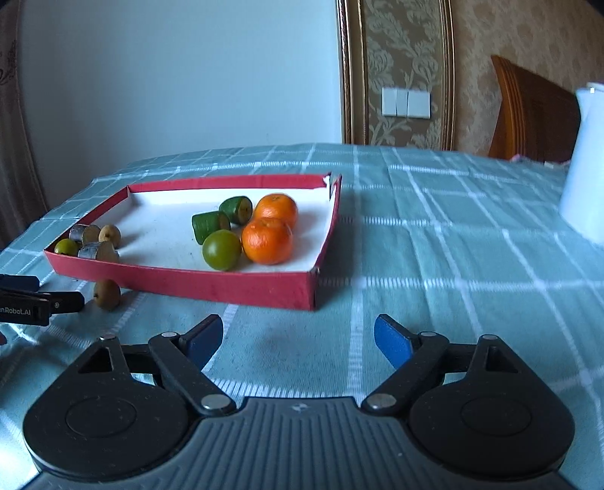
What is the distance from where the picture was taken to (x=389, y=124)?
801 mm

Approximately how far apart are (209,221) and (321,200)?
0.142 m

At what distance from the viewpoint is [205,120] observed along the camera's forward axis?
81.2cm

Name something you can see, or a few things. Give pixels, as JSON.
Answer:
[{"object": "white jug", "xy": [587, 162]}]

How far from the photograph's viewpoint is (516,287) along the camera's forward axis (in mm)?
195

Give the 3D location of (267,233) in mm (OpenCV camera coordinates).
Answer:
(-27, -14, 229)

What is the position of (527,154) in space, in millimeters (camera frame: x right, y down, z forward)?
(874, -373, 779)

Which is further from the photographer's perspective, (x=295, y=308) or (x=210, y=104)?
(x=210, y=104)

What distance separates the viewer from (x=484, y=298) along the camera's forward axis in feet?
0.625

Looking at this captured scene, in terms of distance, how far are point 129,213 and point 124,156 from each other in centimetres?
65.9

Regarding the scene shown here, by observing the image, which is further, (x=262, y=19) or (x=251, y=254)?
(x=262, y=19)

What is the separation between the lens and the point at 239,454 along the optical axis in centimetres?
4.0

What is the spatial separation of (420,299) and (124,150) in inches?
40.32

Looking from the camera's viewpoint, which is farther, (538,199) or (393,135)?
(393,135)

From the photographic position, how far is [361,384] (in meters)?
0.144

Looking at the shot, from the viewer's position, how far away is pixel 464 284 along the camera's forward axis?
20.7cm

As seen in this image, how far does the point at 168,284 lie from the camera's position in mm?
203

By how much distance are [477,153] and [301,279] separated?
1104 mm
